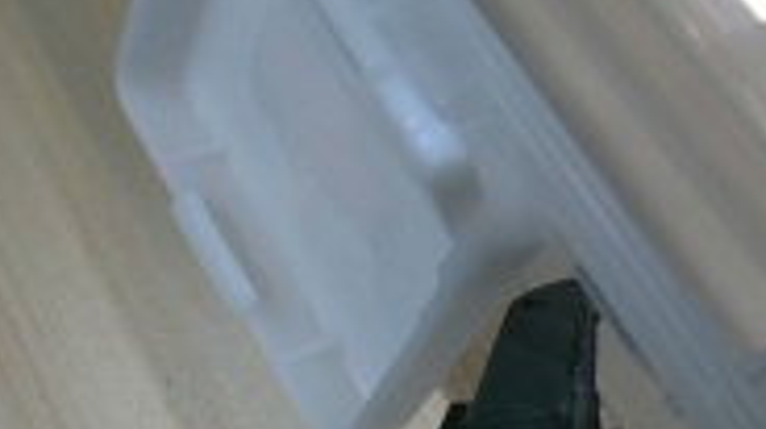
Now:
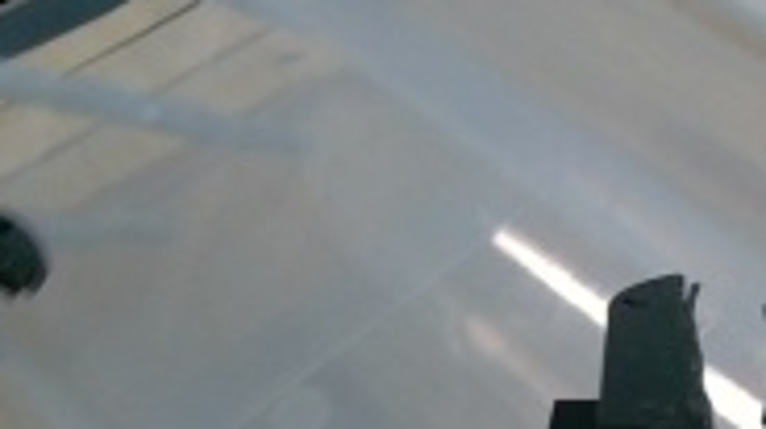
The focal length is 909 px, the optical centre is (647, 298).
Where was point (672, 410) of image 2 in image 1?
on the gripper
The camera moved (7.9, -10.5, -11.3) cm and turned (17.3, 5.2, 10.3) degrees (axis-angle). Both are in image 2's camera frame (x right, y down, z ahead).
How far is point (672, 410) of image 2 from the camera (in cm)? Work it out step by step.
Match in image 1: it moves with the camera, so can't triangulate
Estimated depth ≈ 8.1 cm
